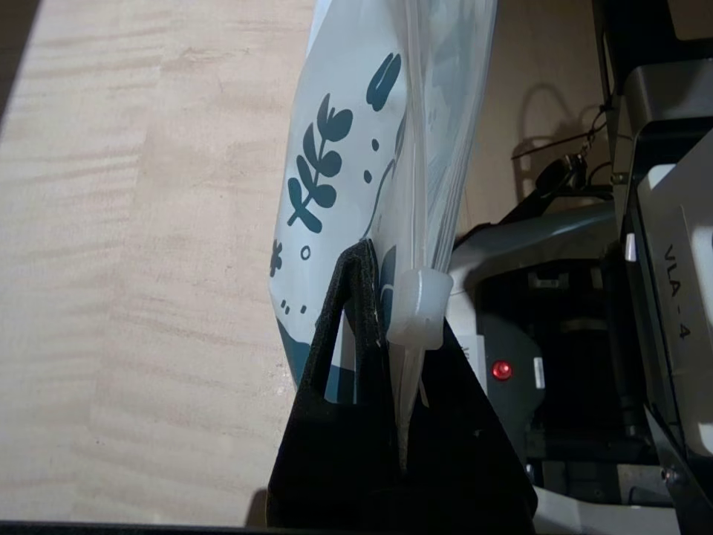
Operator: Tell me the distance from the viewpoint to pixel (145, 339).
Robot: around 0.187m
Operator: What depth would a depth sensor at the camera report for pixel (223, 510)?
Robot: around 0.164m
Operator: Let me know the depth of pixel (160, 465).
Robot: around 0.170m
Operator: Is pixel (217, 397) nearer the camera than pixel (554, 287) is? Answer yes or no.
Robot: yes
